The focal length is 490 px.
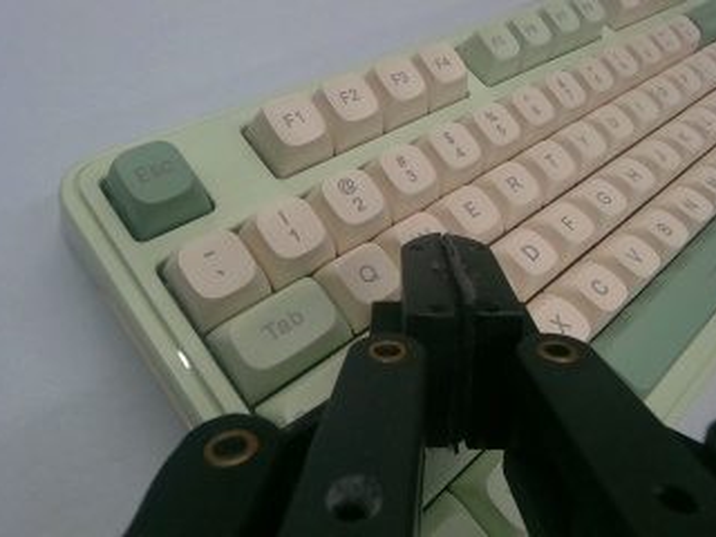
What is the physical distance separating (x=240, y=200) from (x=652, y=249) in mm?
117

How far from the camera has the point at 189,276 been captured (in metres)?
0.104

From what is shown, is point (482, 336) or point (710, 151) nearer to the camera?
point (482, 336)

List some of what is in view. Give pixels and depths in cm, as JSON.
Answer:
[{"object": "keyboard", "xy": [500, 191], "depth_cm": 13.7}, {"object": "Tab key", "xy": [283, 325], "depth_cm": 10.5}]

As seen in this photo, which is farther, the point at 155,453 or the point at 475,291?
the point at 155,453

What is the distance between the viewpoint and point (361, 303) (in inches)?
4.40

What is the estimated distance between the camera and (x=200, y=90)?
183 mm

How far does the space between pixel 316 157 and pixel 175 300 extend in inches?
2.05

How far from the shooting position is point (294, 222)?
116mm

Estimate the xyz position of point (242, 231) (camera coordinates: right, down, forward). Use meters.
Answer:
(-0.027, -0.009, 0.116)

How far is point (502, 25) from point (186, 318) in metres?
0.145

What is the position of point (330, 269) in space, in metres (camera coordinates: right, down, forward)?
(-0.006, 0.000, 0.115)

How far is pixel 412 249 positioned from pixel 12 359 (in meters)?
0.102

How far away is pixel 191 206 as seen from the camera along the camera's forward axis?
11.7cm

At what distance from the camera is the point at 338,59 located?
20.6cm

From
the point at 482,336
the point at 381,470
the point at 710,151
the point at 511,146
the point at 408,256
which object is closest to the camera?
the point at 381,470

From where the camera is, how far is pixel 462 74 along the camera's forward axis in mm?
154

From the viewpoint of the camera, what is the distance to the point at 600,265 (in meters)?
0.133
